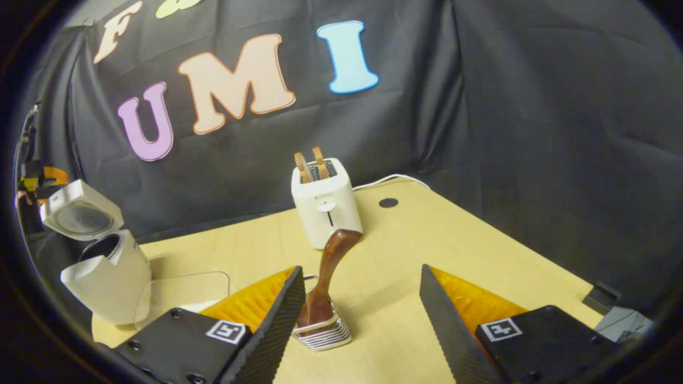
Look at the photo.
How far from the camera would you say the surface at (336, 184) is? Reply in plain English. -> From where the picture was taken, the surface at (336, 184) is about 46.4 centimetres away.
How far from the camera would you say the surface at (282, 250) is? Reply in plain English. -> From where the picture was taken, the surface at (282, 250) is about 54.5 centimetres away.
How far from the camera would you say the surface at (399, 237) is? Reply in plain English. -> From where the picture was taken, the surface at (399, 237) is about 50.8 centimetres away.
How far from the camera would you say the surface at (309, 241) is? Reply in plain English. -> From where the picture was taken, the surface at (309, 241) is about 52.4 centimetres away.
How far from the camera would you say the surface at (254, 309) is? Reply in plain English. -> From where the picture was taken, the surface at (254, 309) is about 9.6 centimetres away.
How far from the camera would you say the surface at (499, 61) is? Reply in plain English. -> From where the picture was taken, the surface at (499, 61) is about 54.7 centimetres away.
